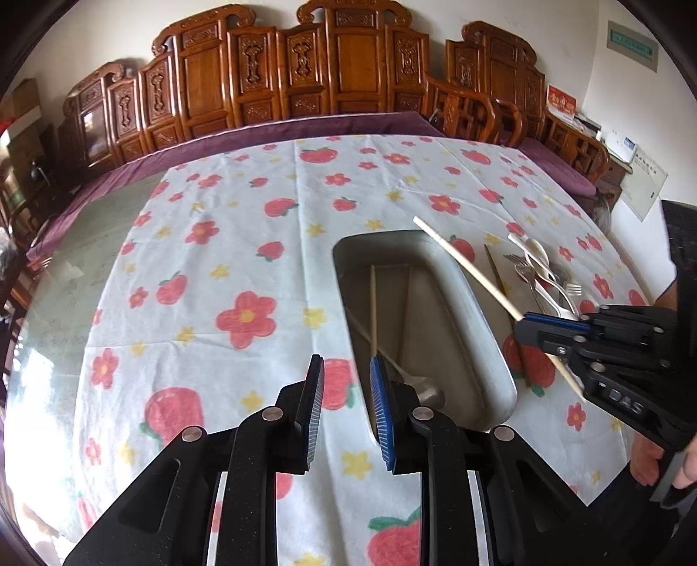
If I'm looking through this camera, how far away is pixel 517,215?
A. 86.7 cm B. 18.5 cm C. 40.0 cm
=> C
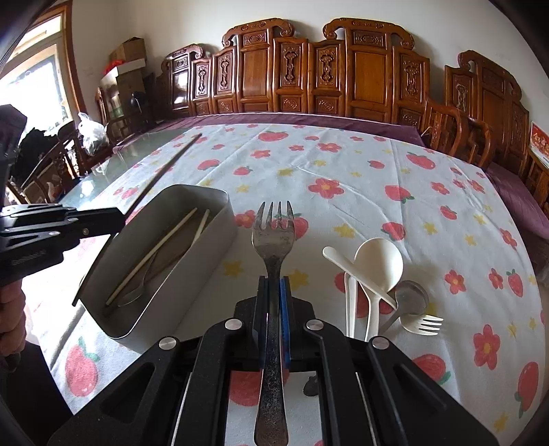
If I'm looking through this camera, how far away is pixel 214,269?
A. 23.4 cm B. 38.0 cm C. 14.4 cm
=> A
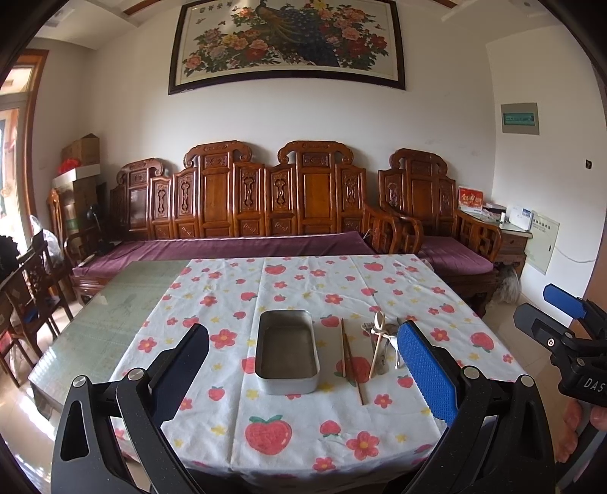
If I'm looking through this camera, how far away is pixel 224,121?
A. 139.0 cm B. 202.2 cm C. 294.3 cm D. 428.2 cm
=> A
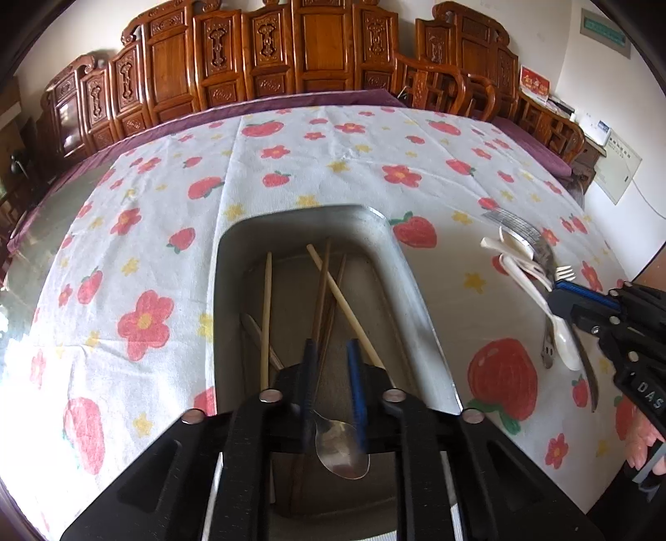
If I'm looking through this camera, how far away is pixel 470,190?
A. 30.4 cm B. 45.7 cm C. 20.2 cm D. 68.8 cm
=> A
